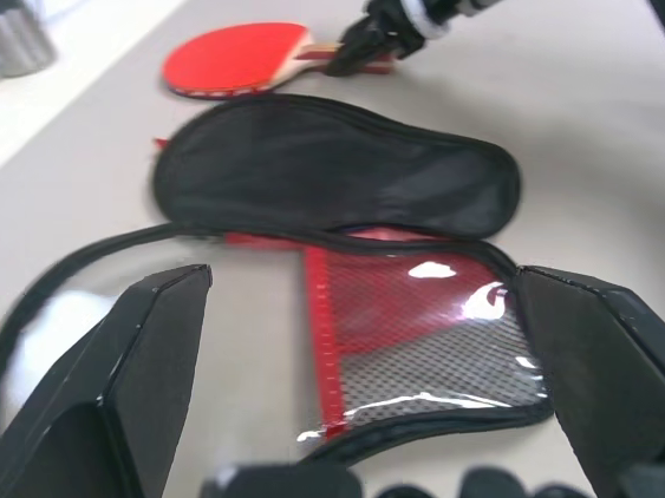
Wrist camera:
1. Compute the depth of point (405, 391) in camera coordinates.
Estimated at 0.199 m.
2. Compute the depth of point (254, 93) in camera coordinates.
Estimated at 0.441 m.
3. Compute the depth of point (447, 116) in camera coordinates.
Estimated at 0.372 m.
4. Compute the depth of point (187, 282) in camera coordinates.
Estimated at 0.091 m.
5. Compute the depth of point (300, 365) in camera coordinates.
Estimated at 0.228 m.
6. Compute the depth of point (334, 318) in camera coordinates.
Estimated at 0.233 m.
